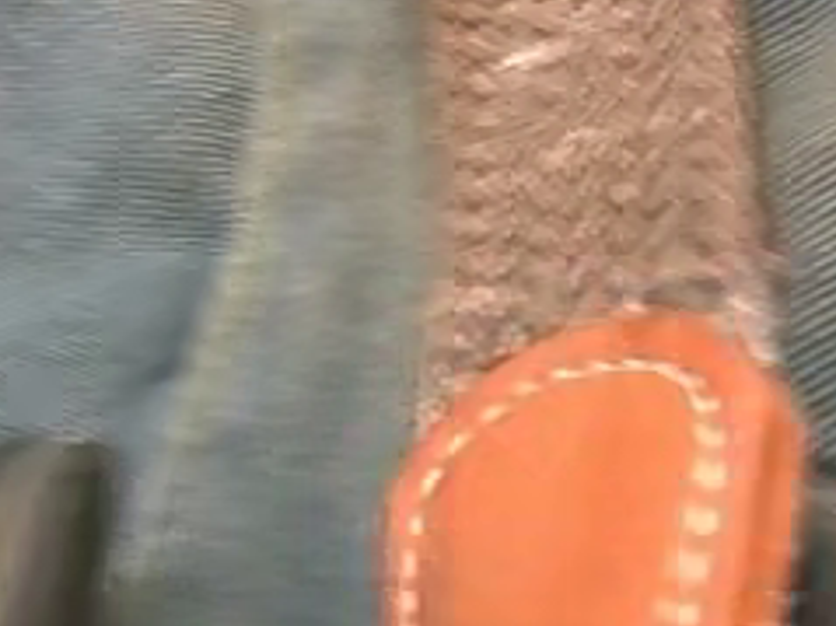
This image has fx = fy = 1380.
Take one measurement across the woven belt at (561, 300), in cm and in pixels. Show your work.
Real size ≈ 2.5 cm
Edge pixels: (435, 301), (771, 299)
Size in pixels = sqrt((771 - 435)^2 + (301 - 299)^2) = 336 px
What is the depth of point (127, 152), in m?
0.113
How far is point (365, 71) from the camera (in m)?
0.111
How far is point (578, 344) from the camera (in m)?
0.093
